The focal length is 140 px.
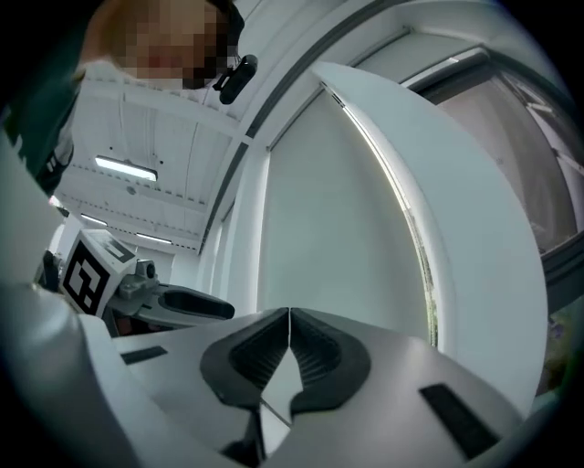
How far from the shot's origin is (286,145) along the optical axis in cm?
88.4

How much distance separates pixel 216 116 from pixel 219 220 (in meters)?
1.611

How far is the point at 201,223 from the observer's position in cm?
270.8

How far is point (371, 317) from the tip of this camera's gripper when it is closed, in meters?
0.287

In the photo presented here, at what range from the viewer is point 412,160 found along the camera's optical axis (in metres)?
0.258

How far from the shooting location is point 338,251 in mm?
391

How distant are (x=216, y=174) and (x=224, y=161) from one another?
417 mm

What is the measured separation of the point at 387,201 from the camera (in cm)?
30.5

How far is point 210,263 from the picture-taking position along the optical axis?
1.888m

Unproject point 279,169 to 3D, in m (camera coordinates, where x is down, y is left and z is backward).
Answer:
(-0.438, 0.090, -0.868)

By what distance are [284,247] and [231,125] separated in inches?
49.72

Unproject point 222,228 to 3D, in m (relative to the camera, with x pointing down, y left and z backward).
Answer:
(-0.100, 1.172, -2.125)

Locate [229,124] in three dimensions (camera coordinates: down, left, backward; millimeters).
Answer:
(-1020, 590, -1008)

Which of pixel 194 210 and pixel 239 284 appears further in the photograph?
pixel 194 210

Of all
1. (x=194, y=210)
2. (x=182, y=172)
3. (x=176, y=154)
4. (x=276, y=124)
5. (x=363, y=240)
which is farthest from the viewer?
(x=194, y=210)

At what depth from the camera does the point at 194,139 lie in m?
1.166

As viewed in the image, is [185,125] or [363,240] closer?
[363,240]

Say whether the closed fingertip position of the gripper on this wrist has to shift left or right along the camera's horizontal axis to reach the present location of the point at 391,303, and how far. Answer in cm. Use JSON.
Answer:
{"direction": "right", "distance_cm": 22.1}

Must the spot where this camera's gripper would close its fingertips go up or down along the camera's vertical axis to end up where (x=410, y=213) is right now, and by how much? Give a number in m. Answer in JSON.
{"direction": "up", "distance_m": 0.101}

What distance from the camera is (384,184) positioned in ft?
1.041

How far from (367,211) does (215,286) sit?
1.867m

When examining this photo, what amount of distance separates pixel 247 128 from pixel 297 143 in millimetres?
646

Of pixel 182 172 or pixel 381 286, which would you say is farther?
pixel 182 172

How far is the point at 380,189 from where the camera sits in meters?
0.324

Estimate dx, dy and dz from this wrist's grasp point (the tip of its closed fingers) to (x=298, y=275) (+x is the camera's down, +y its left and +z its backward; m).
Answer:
(0.097, -0.028, -0.391)

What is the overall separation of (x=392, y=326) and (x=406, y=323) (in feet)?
0.102

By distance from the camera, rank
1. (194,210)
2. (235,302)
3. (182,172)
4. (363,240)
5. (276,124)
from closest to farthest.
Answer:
(363,240)
(235,302)
(276,124)
(182,172)
(194,210)
